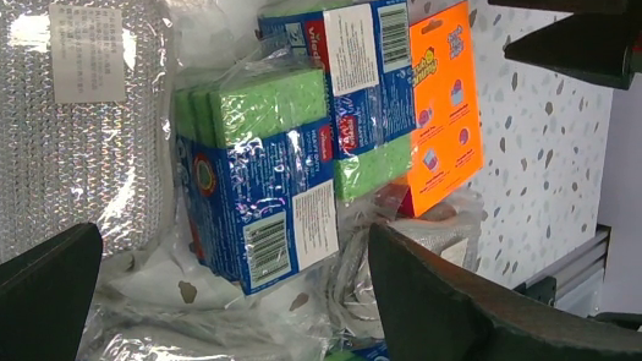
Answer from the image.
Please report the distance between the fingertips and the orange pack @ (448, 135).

297 millimetres

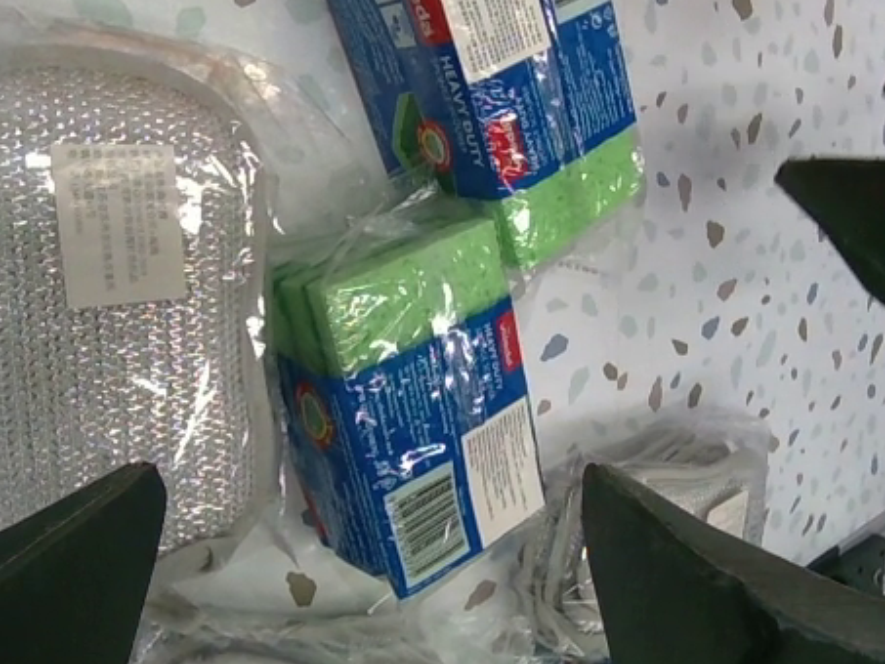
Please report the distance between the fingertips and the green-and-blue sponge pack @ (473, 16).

157 millimetres

